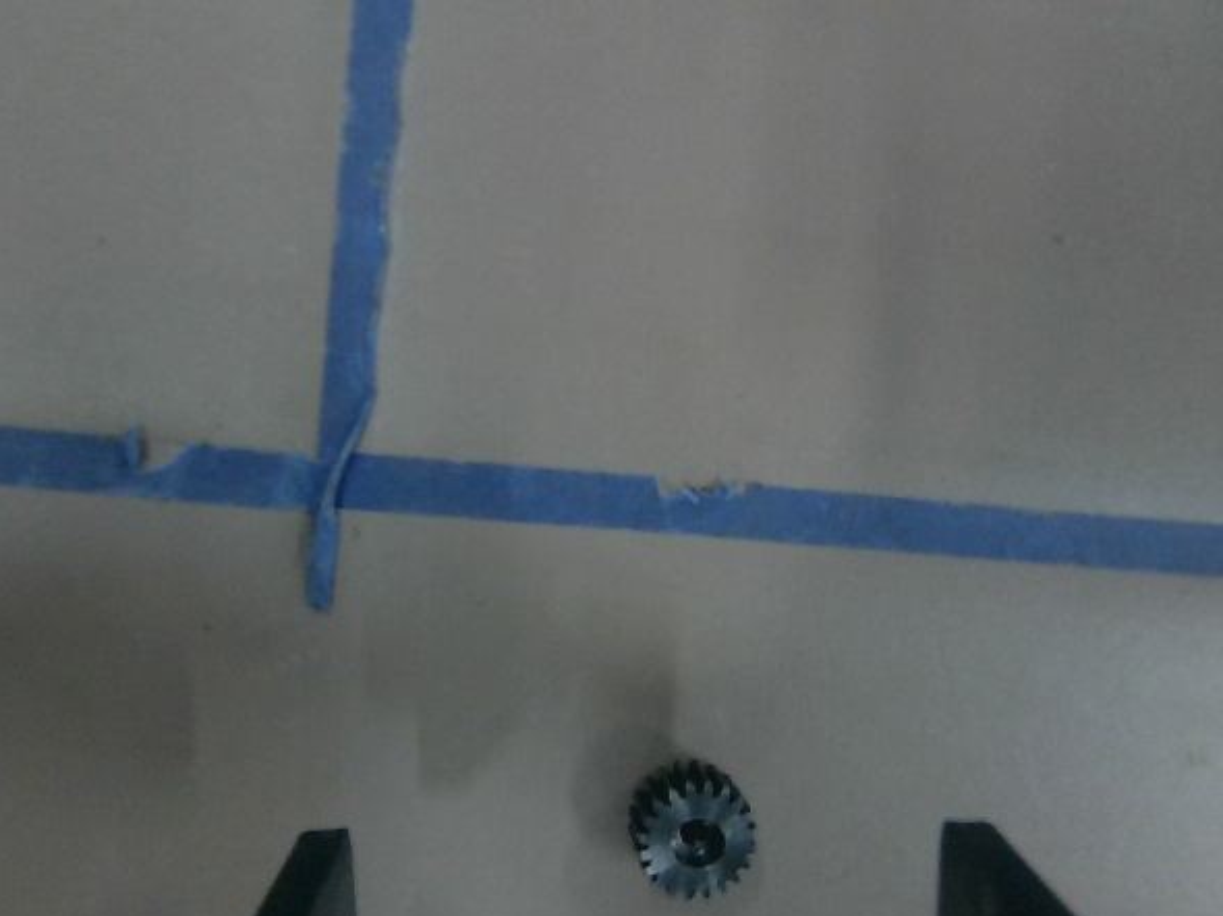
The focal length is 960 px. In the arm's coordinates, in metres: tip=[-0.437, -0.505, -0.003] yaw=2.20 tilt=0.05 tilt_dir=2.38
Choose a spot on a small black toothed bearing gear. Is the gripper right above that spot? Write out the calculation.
Small black toothed bearing gear: pixel (693, 832)
Where the gripper would land: (637, 836)
Error right in the image ≈ 0.011 m
Error up in the image ≈ 0.000 m
Image right, in the arm's axes = (cos(yaw), sin(yaw)) = (cos(2.20), sin(2.20)) = (-0.589, 0.808)
Image up, in the arm's axes = (-sin(yaw), cos(yaw)) = (-0.808, -0.589)
Move = error right × image right + error up × image up = 0.011 × (-0.589, 0.808) + 0.000 × (-0.808, -0.589) = (-0.006, 0.009) m
Target = tip + move = (-0.437, -0.505) + (-0.006, 0.009) = (-0.443, -0.496) m
Distance to move = √((-0.006)² + 0.009²) = 0.011 m
Lined up (within 0.02 m)? 0.011 < 0.02, so yes
